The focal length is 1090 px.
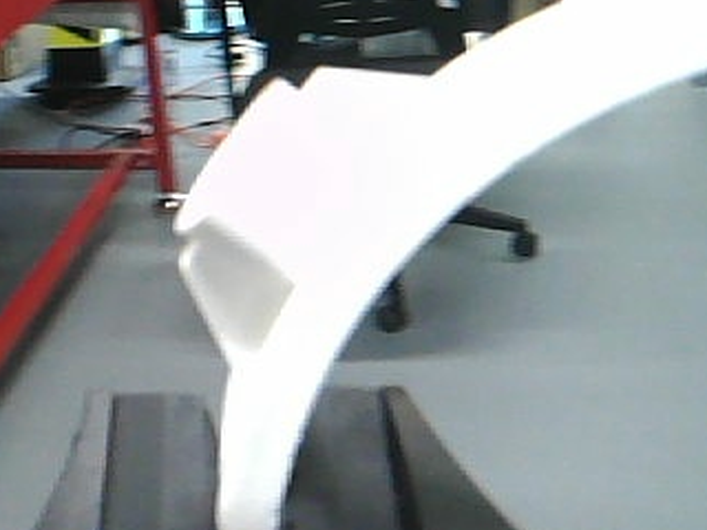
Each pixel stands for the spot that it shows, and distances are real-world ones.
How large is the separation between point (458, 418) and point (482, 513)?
1.82 metres

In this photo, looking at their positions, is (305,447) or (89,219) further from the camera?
(89,219)

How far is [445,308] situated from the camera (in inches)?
86.22

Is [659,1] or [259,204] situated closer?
[659,1]

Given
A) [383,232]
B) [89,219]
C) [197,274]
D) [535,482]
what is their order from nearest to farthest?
[383,232]
[197,274]
[535,482]
[89,219]

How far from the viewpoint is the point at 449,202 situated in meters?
0.09

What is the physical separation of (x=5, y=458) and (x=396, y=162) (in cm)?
187.3

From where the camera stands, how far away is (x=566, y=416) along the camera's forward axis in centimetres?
188.9

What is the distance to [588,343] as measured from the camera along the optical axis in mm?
2069

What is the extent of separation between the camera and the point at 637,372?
1990 millimetres

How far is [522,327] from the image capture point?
2.12m

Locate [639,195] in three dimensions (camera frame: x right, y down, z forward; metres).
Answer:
(0.651, -0.163, 2.570)

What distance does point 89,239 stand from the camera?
2.51m

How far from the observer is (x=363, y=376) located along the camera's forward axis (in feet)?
6.54

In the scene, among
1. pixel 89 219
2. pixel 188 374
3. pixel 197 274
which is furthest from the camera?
pixel 89 219

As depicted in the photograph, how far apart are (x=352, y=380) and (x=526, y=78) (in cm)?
189.8

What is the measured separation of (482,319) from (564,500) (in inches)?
19.87

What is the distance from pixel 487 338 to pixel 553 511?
18.11 inches

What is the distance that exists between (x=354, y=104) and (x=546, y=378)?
186.0 centimetres

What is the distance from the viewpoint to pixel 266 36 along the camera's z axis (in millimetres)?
2300

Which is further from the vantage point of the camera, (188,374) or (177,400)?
(188,374)

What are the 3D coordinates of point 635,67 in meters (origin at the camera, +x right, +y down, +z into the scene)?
(0.023, -0.016, 0.090)

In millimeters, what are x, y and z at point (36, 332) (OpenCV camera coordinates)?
(-637, 138, 2176)
